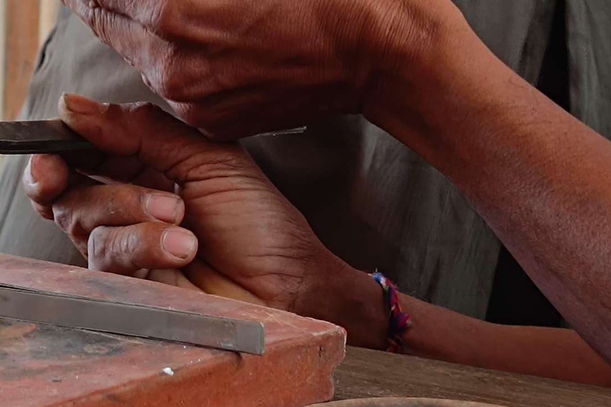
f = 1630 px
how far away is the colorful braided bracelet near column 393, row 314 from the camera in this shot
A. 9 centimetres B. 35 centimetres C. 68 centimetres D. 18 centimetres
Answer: C.
